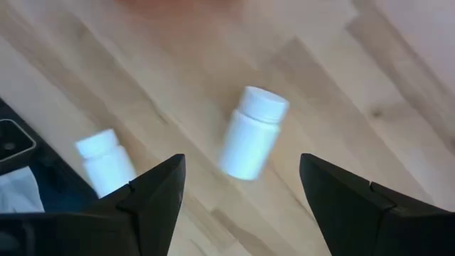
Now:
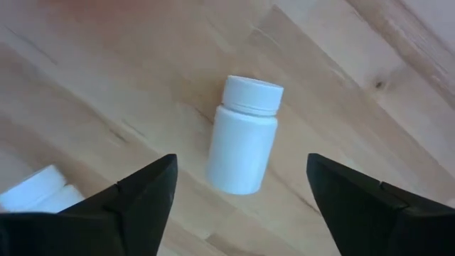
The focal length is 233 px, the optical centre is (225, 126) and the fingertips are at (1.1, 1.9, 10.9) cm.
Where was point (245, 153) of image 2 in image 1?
[248, 149]
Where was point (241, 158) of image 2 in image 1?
[245, 151]
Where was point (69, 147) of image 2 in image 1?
[125, 118]
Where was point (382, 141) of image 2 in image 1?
[373, 162]
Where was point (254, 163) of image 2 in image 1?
[255, 157]
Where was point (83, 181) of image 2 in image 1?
[131, 146]
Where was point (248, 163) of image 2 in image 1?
[249, 156]
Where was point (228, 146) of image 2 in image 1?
[236, 141]
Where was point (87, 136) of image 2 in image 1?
[139, 113]
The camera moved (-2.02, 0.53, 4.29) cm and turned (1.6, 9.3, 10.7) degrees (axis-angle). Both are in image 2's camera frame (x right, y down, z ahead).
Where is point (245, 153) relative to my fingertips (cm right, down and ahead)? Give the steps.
In image 1: (248, 149)
Lens distortion: small
With the camera's turn undone = (248, 149) rotated by (-1.6, -9.3, -10.7) degrees = (215, 154)
Shift in x = 215 − 245 = -30 px
Pixels from centre = 215 − 225 = -10 px
Depth = (focal length × move right − pixels from centre × move ahead) / shift = (233 × (-2.02) − (-10) × 4.29) / (-30) = (-470.66 − (-42.9)) / (-30) = -427.76 / (-30) = 14.3 cm
Right of the camera = (x − centre x) × depth / focal length = (245 − 225) × 14.3 / 233 = 1.2 cm
Down from the camera = (y − centre y) × depth / focal length = (153 − 126) × 14.3 / 233 = 1.7 cm
From the fingertips = (right, down, depth) − fingertips = (1.2, 1.7, 14.3) − (1.1, 1.9, 10.9) = (0.1, -0.2, 3.4) cm
Between the fingers? no
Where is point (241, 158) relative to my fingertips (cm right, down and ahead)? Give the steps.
In image 1: (245, 151)
Lens distortion: small
With the camera's turn undone = (245, 151) rotated by (-1.6, -9.3, -10.7) degrees = (212, 157)
Shift in x = 212 − 241 = -29 px
Pixels from centre = 212 − 225 = -13 px
Depth = (focal length × move right − pixels from centre × move ahead) / shift = (233 × (-2.02) − (-13) × 4.29) / (-29) = (-470.66 − (-55.77)) / (-29) = -414.89 / (-29) = 14.3 cm
Right of the camera = (x − centre x) × depth / focal length = (241 − 225) × 14.3 / 233 = 1.0 cm
Down from the camera = (y − centre y) × depth / focal length = (158 − 126) × 14.3 / 233 = 2.0 cm
From the fingertips = (right, down, depth) − fingertips = (1.0, 2.0, 14.3) − (1.1, 1.9, 10.9) = (-0.1, 0.1, 3.4) cm
Between the fingers? no
